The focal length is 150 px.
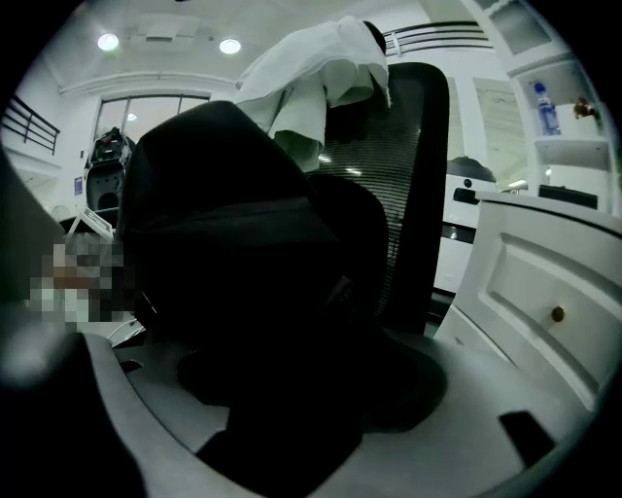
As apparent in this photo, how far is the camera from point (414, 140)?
0.461ft

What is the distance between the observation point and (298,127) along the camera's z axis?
130mm

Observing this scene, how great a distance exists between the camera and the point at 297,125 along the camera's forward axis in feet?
0.423

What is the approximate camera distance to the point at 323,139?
0.146 metres
